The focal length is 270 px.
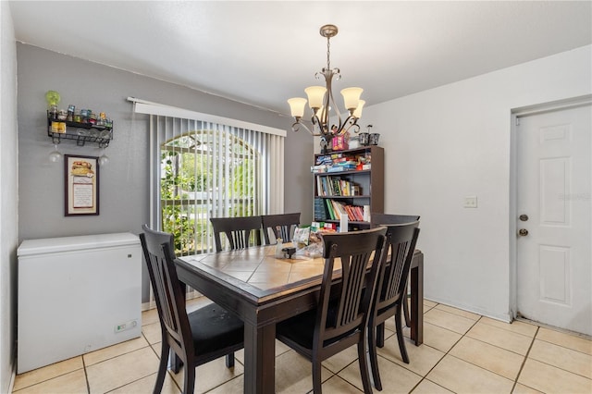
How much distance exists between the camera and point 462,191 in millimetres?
2914

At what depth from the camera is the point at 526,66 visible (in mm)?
2527

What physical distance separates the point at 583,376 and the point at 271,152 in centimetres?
350

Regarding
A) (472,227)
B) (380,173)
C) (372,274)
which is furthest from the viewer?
(380,173)

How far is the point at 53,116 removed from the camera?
2.14 metres

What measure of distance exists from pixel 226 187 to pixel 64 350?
198 centimetres

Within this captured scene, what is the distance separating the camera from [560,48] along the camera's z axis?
229 cm

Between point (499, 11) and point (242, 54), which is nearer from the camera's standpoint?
point (499, 11)

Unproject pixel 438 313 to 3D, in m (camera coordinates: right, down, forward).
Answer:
(1.48, 1.22, 2.80)

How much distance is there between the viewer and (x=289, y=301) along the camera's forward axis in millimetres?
1291

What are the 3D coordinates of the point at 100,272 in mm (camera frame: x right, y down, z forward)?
(-1520, 586, 2094)

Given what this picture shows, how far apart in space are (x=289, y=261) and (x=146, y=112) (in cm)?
205

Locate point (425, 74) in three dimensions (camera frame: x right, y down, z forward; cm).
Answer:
(133, -125, 275)

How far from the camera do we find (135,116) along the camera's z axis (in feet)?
8.78

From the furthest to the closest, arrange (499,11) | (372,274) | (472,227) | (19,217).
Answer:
(472,227) → (19,217) → (499,11) → (372,274)

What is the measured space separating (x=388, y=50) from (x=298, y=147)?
7.02ft

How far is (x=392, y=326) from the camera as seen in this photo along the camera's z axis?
8.29ft

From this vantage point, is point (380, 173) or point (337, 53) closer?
point (337, 53)

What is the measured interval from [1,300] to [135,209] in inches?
50.8

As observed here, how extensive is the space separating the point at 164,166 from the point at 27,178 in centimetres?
104

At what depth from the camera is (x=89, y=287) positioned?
2049 millimetres

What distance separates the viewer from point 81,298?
2.02 m

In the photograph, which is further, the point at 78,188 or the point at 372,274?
the point at 78,188
